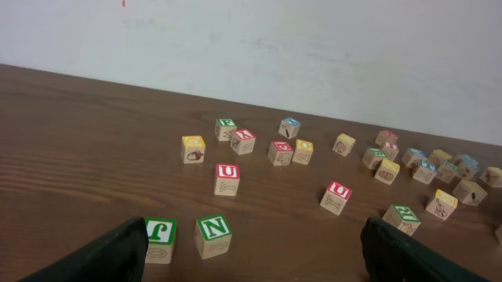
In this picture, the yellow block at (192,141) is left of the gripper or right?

left

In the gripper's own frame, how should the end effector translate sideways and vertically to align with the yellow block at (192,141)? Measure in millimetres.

left: 90, then down: 96

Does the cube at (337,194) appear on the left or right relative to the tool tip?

right

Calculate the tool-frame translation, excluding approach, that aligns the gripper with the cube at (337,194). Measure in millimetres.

right: 116, then down: 145

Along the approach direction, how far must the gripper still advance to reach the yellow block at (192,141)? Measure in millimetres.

272

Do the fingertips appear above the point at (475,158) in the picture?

no

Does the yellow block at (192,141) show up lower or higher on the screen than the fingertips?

higher

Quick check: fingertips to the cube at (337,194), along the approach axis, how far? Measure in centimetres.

20.9

